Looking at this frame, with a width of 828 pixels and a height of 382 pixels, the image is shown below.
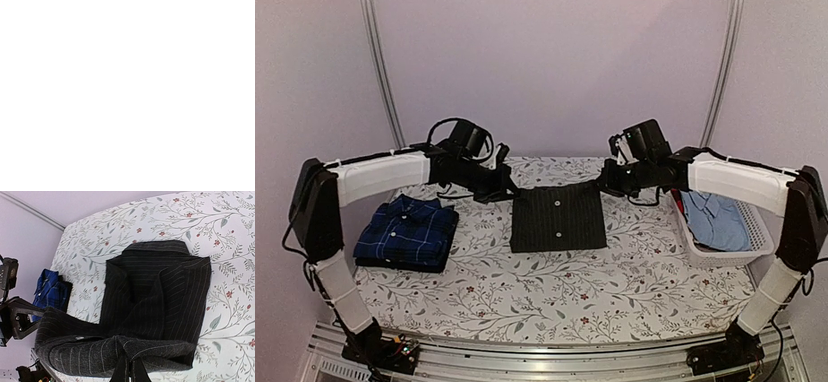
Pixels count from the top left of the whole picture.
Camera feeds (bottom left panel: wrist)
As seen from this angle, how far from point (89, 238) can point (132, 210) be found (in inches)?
7.67

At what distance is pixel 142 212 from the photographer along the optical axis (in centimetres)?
37.2

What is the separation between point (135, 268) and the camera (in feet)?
1.030

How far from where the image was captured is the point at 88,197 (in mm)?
445

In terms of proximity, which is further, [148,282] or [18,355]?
[18,355]

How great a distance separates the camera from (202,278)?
23.2 cm

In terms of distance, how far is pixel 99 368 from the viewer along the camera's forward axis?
9.5 centimetres

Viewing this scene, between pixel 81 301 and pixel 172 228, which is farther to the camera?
pixel 81 301

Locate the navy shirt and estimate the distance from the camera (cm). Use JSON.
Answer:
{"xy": [49, 288], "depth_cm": 43.7}

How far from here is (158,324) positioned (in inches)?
9.80

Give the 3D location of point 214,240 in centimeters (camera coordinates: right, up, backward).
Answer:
(18.6, 9.7, -24.3)

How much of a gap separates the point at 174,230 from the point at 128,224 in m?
0.157

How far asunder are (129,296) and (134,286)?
25 mm

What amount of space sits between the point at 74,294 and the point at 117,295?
21.0cm

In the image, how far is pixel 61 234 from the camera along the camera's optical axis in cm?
70.9

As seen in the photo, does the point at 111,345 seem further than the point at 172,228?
No

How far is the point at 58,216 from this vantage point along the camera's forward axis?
59.7 cm

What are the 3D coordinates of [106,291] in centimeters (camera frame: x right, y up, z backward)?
(-5.6, -1.6, -34.8)
